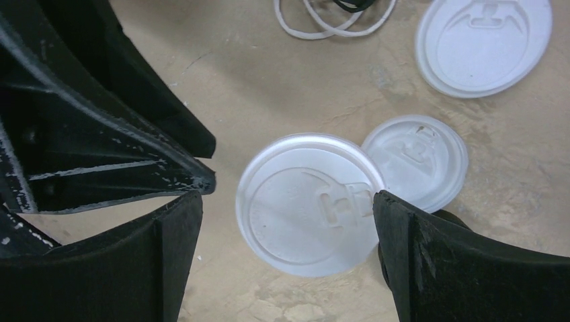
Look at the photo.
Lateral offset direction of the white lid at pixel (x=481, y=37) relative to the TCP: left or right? right
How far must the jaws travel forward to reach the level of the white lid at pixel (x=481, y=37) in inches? 4.9
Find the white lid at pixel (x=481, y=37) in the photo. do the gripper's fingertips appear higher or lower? lower
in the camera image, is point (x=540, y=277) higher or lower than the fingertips lower
